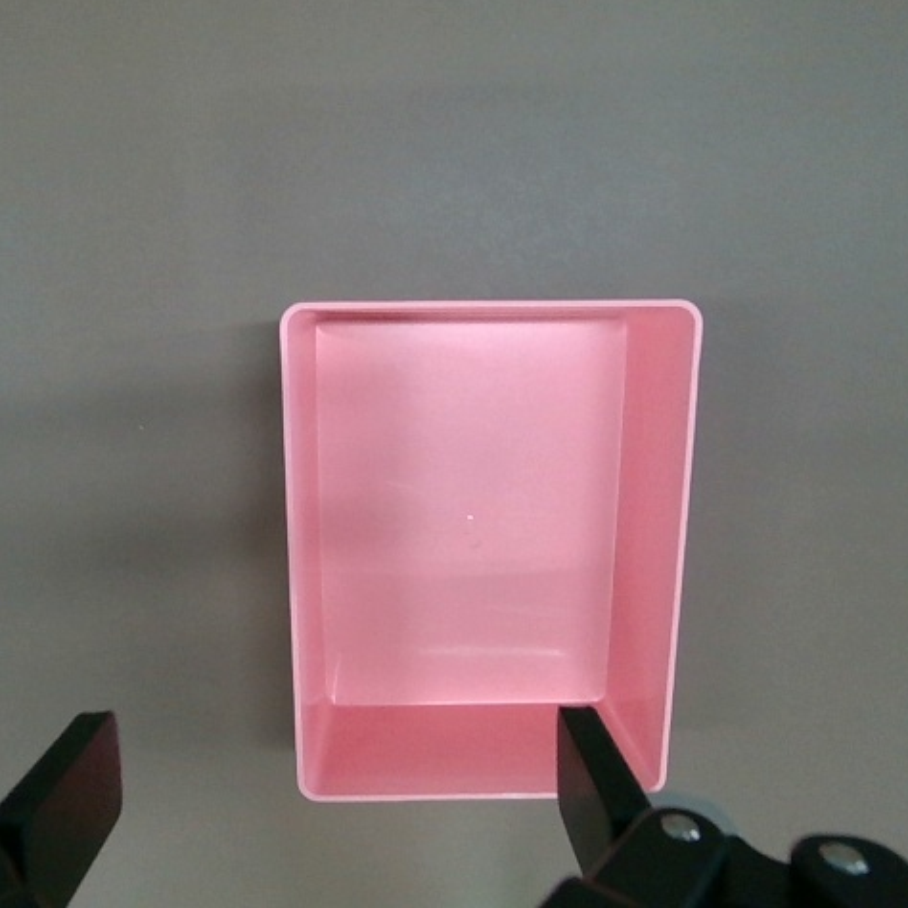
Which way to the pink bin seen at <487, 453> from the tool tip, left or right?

Hmm, right.

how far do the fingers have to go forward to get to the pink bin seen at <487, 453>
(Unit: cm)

Roughly 37.4 cm.

